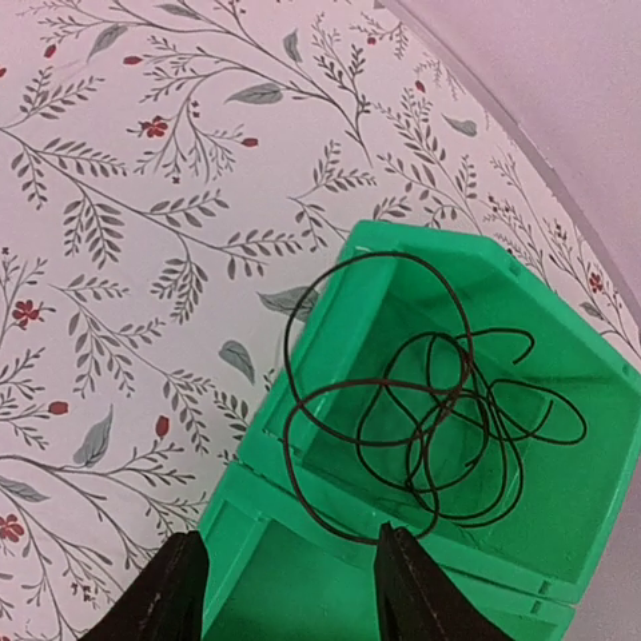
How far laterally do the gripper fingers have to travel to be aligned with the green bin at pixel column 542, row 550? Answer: Right by 5.3 inches.
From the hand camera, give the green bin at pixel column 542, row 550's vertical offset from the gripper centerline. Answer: Down by 4.1 inches.
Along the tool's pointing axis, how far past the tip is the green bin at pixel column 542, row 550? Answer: Approximately 2.3 inches.
